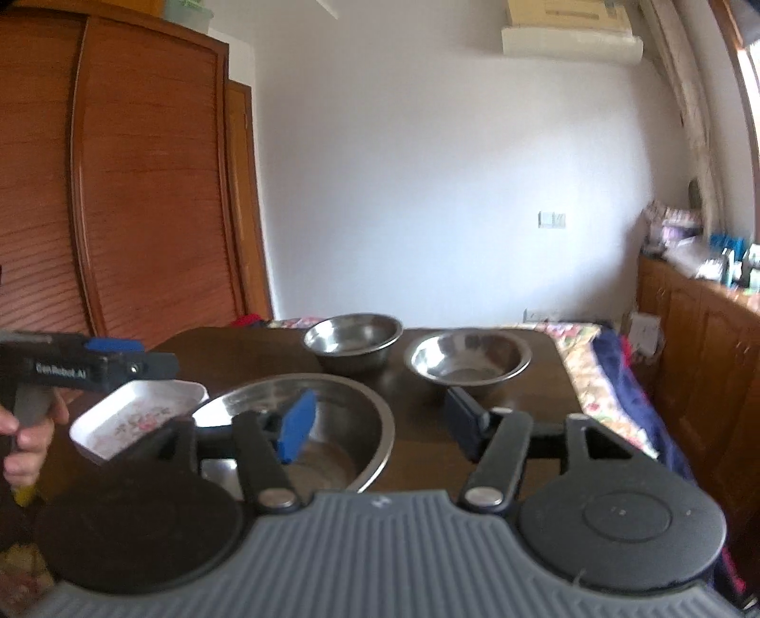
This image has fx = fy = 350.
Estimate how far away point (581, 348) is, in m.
1.070
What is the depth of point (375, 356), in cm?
37.3
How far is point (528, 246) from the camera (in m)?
1.840
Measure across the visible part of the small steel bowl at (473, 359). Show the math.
Physical size ≈ 11.7 cm
Opposite edges: (405, 361), (529, 361)
Size in the image = 529 - 405 = 124 px
